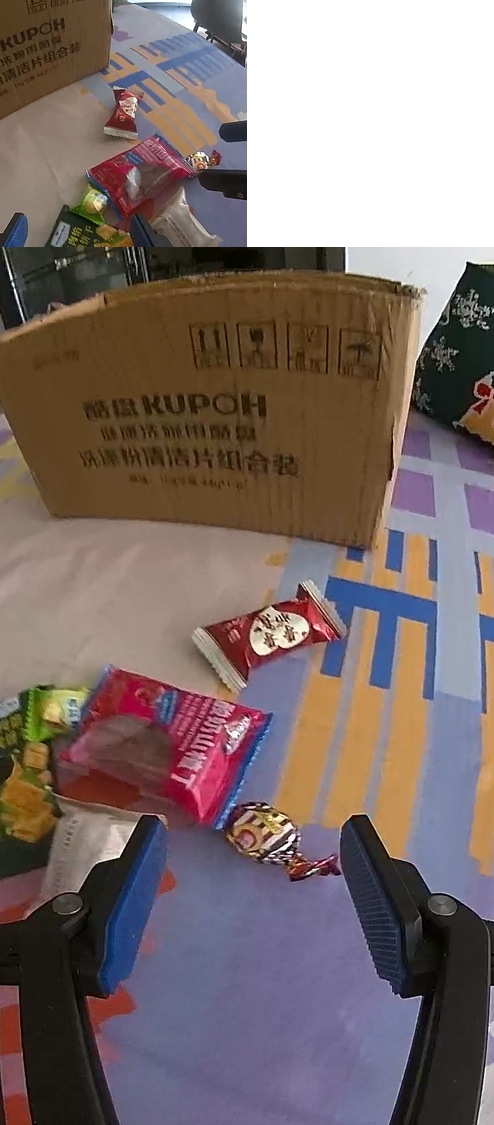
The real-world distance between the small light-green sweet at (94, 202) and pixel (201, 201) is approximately 10.2 cm.
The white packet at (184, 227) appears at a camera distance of 12.6 cm.
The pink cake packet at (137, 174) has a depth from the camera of 16.0 cm.
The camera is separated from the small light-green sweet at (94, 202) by 13.8 cm.
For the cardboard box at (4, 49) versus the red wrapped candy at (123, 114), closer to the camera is the cardboard box.
